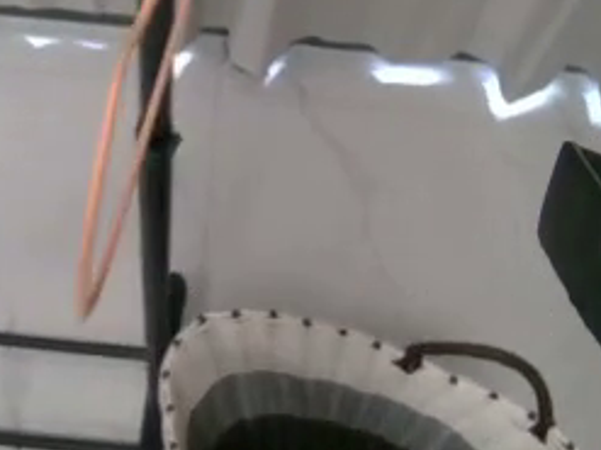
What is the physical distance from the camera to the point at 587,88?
5.063ft

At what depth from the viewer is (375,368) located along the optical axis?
80.3 cm

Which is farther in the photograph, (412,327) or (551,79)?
(551,79)

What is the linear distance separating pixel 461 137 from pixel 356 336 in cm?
78.4

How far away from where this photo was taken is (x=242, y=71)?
1.45 meters

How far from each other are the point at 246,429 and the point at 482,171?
0.67 metres

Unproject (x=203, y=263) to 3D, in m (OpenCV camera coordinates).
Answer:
(-0.159, 0.062, 1.270)

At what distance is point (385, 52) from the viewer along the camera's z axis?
1477mm

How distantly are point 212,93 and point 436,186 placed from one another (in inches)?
16.75

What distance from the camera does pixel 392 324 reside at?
1.28 metres

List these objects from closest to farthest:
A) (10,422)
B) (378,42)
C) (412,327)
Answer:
(10,422) < (412,327) < (378,42)

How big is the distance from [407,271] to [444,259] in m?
0.07

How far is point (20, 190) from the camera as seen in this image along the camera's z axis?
1.26m

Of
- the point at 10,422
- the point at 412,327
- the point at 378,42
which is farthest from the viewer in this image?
the point at 378,42

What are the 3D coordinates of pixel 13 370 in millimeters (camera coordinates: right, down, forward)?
(-426, 217, 1138)

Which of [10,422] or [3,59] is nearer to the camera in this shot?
[10,422]

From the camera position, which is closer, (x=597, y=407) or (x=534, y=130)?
(x=597, y=407)

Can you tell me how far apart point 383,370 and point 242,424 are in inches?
11.32

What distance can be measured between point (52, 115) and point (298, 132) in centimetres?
43.4

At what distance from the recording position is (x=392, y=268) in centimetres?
132.8

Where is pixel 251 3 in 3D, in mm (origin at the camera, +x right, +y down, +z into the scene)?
(-82, -365, 1292)

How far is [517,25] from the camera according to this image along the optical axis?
54.61 inches

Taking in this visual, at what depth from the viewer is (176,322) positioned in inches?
46.72
